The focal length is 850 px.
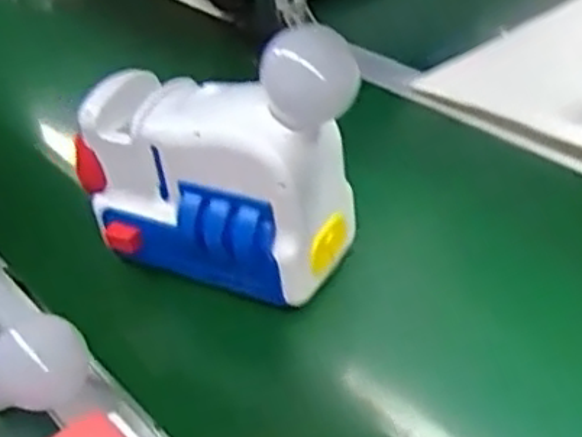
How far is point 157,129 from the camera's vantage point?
1.924ft

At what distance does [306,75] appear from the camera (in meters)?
0.52

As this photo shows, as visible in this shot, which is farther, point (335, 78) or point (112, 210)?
point (112, 210)

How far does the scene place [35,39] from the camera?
65.59 inches

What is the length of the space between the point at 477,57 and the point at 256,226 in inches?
15.87

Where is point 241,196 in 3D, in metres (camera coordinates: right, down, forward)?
(-0.033, -0.015, 0.569)

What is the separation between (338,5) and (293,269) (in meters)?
0.55

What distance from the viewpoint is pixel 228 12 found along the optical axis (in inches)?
41.22

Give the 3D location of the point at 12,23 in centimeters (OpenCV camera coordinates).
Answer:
(-53.7, -37.5, 164.9)

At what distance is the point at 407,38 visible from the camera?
1.10 metres

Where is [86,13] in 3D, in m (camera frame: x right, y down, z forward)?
(-0.370, -0.370, 1.546)

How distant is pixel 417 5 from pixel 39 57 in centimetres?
90.1

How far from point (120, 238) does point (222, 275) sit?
8.4 centimetres

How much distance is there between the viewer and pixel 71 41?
64.82 inches

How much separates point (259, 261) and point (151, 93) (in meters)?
0.14

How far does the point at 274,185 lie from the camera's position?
0.55 m

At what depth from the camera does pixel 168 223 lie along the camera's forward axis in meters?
0.62

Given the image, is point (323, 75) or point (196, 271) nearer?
point (323, 75)

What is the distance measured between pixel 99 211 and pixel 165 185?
0.07 m

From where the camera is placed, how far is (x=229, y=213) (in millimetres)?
578
